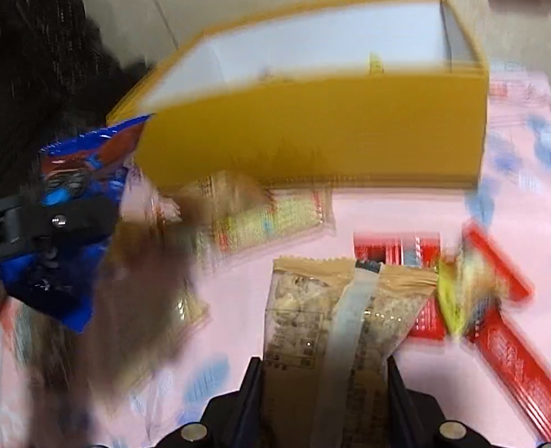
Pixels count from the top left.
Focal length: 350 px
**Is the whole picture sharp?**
No, much of it is blurry

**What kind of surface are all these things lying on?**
A pale pink cloth with blue patches

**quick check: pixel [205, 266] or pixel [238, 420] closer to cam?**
pixel [238, 420]

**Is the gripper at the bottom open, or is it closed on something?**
Closed on a packet

